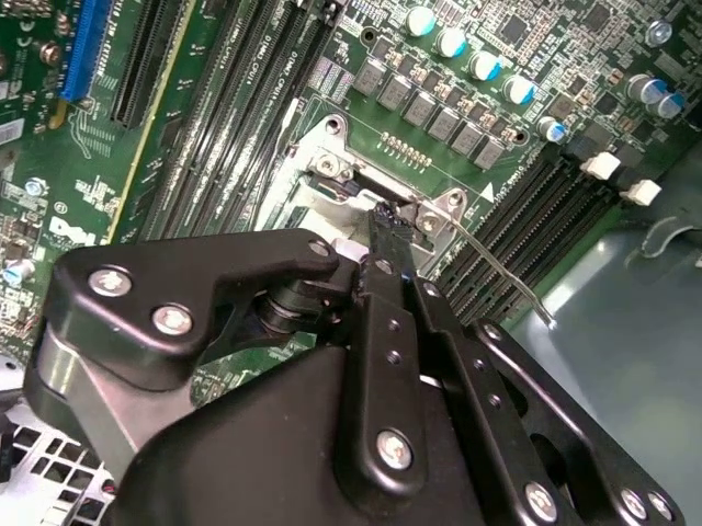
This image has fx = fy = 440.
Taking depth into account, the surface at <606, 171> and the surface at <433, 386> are 10 cm apart.
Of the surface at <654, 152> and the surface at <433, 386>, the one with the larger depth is the surface at <654, 152>.
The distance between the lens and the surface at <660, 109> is 15 cm.
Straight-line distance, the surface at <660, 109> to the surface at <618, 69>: 2 cm.
